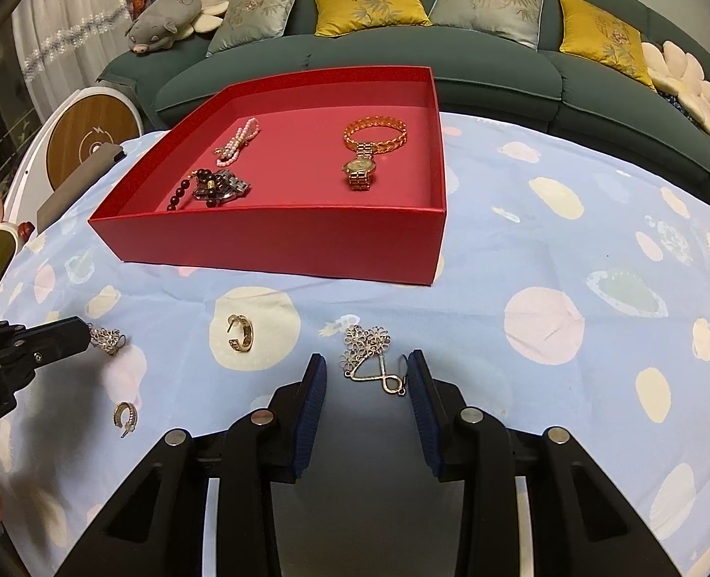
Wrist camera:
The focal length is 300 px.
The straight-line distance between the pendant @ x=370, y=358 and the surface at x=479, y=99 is 77.6 centimetres.
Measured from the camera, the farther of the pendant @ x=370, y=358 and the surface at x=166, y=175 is the surface at x=166, y=175.
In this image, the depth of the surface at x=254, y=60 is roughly 70.8 centimetres.
